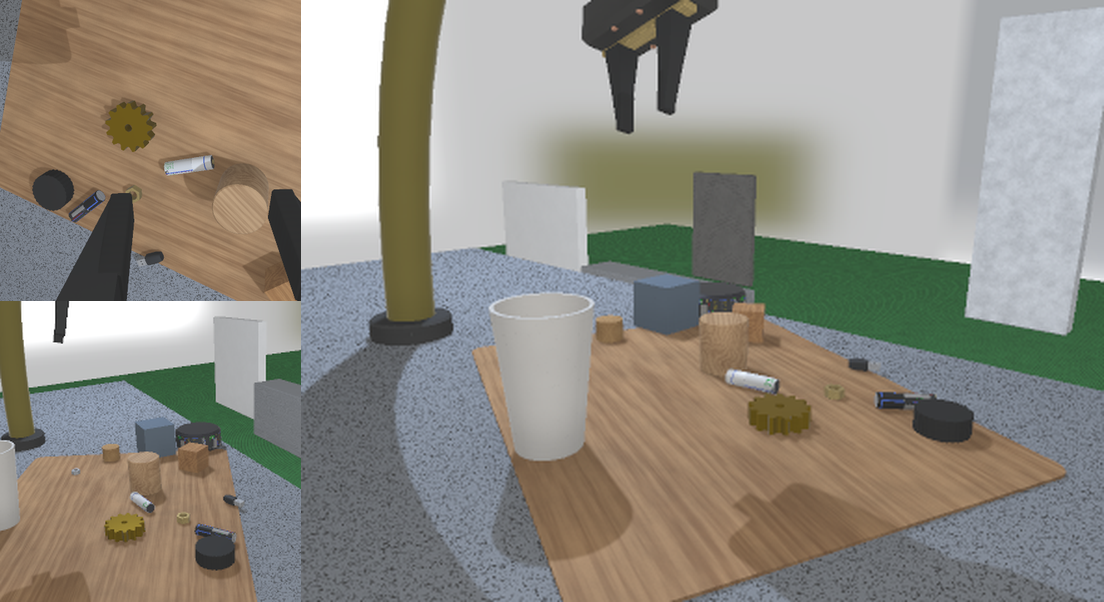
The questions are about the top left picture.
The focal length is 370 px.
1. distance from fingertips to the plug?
approximately 0.317 metres
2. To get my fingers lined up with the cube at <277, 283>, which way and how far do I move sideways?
0.096 metres to the right
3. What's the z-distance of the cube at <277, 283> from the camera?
approximately 0.357 metres
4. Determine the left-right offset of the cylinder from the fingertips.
0.055 metres to the right
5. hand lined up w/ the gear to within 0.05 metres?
no
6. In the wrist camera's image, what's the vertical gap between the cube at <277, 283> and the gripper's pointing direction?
0.225 metres down
